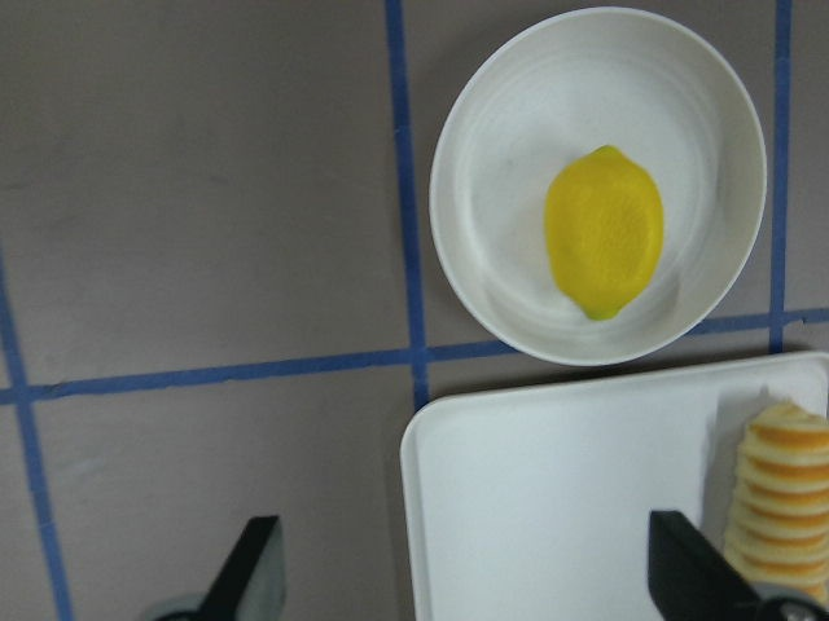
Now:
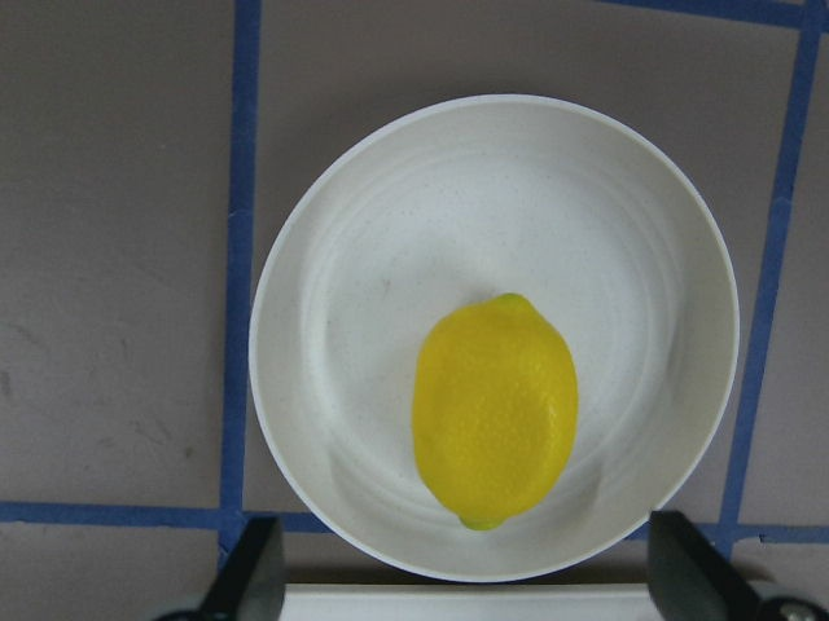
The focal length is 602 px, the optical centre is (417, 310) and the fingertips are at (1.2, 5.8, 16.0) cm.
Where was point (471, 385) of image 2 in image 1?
[593, 203]
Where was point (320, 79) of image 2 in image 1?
[447, 23]
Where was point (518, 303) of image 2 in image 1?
[612, 150]
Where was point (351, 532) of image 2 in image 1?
[513, 340]
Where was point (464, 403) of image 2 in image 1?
[589, 215]
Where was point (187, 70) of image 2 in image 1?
[355, 33]
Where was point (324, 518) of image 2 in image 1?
[497, 332]
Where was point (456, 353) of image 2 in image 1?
[578, 186]
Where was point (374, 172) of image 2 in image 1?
[495, 82]
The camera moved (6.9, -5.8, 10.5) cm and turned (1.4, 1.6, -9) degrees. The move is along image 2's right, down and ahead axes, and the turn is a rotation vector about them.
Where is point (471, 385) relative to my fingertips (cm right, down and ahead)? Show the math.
Match in image 1: (593, 203)
Lens distortion: small
With the camera's turn undone = (593, 203) rotated by (-1.4, -1.6, 9) degrees = (588, 246)
Disparity in y = 246 − 385 = -139 px
Pixels from centre = 246 − 310 = -64 px
Depth = (focal length × move down − pixels from centre × move ahead) / disparity = (602 × (-5.8) − (-64) × 10.5) / (-139) = (-3491.6 − (-672)) / (-139) = -2819.6 / (-139) = 20.3 cm
Right of the camera = (x − centre x) × depth / focal length = (471 − 417) × 20.3 / 602 = 1.8 cm
Down from the camera = (y − centre y) × depth / focal length = (385 − 310) × 20.3 / 602 = 2.5 cm
From the fingertips = (right, down, depth) − fingertips = (1.8, 2.5, 20.3) − (1.2, 5.8, 16.0) = (0.6, -3.3, 4.3) cm
Would closing now pinch that exact spot? no
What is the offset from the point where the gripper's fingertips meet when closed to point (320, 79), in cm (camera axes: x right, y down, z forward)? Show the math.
Match in image 1: (447, 23)
Lens distortion: small
With the camera's turn undone = (447, 23) rotated by (-1.4, -1.6, 9) degrees = (473, 48)
Disparity in x = 473 − 320 = 153 px
Pixels from centre = 473 − 417 = 56 px
Depth = (focal length × move right − pixels from centre × move ahead) / disparity = (602 × 6.9 − 56 × 10.5) / 153 = (4153.8 − 588) / 153 = 3565.8 / 153 = 23.3 cm
Right of the camera = (x − centre x) × depth / focal length = (320 − 417) × 23.3 / 602 = -3.8 cm
Down from the camera = (y − centre y) × depth / focal length = (79 − 310) × 23.3 / 602 = -8.9 cm
From the fingertips = (right, down, depth) − fingertips = (-3.8, -8.9, 23.3) − (1.2, 5.8, 16.0) = (-5.0, -14.7, 7.3) cm
Would closing now pinch that exact spot? no
